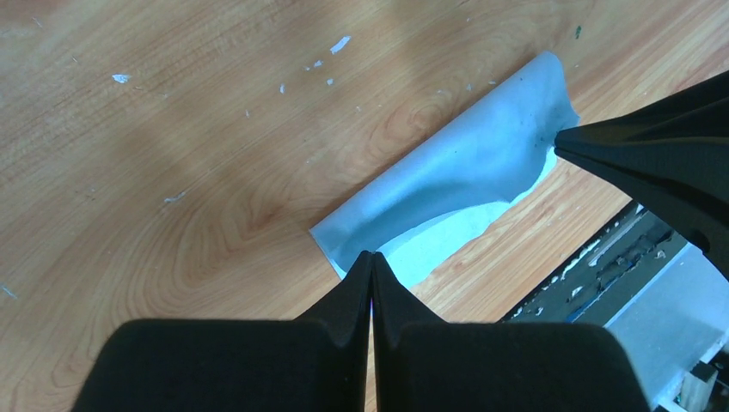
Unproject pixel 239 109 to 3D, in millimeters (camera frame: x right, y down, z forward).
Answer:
(-45, -34, 126)

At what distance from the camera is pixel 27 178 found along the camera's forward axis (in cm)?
10.5

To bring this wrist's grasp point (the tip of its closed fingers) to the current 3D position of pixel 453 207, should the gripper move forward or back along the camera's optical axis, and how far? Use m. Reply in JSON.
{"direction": "forward", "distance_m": 0.029}

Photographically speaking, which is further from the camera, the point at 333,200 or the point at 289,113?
the point at 333,200

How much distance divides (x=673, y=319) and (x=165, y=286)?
0.566 m

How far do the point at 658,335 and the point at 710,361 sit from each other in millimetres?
326

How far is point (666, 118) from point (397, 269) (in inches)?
5.20

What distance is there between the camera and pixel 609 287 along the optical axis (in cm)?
32.3

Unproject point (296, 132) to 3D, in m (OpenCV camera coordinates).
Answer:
(-0.028, -0.029, 0.138)

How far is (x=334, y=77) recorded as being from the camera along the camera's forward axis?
5.40 inches

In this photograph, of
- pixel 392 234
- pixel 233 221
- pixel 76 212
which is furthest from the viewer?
pixel 392 234

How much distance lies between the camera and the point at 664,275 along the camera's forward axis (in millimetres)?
378

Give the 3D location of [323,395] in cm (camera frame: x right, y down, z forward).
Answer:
(-0.5, 1.9, 3.7)

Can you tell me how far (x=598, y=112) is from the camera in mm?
223

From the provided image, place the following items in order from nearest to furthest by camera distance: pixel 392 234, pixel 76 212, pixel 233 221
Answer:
1. pixel 76 212
2. pixel 233 221
3. pixel 392 234

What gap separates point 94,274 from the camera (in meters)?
0.124

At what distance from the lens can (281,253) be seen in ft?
0.510

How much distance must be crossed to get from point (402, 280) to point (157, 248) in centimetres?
11.4

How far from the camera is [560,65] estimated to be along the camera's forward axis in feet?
0.597

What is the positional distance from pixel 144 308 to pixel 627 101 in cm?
28.6

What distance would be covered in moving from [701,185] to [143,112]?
17.4 centimetres

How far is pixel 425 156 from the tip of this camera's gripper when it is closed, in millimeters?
52

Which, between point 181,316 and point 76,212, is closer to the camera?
point 76,212

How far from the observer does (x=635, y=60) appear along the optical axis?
221mm

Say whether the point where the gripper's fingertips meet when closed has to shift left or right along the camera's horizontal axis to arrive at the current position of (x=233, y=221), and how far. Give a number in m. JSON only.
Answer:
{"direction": "left", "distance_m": 0.051}

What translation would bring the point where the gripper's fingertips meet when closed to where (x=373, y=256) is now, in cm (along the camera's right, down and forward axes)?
(0.2, -0.2, -1.5)

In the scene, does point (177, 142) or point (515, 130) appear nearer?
point (177, 142)
